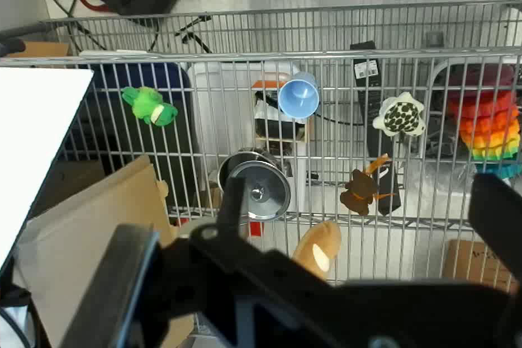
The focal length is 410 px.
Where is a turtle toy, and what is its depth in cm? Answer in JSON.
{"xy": [402, 116], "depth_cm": 52.1}
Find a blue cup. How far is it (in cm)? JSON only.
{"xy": [298, 97], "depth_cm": 50.2}
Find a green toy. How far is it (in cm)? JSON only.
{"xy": [150, 105], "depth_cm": 57.6}
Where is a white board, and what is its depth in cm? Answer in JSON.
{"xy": [8, 164], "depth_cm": 53.2}
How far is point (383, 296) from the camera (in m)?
0.092
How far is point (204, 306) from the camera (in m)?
0.116
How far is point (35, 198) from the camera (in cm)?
50.4
